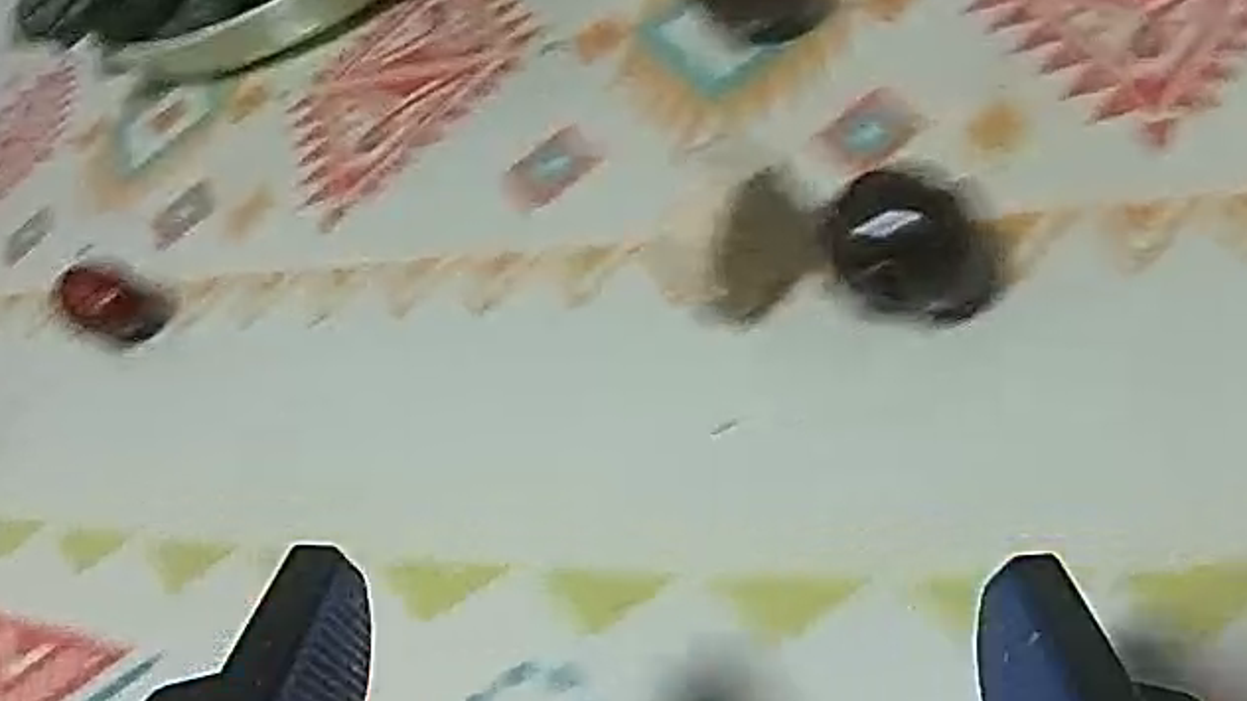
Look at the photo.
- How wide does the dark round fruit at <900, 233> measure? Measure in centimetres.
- 3.0 centimetres.
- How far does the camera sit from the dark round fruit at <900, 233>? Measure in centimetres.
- 19.0 centimetres.
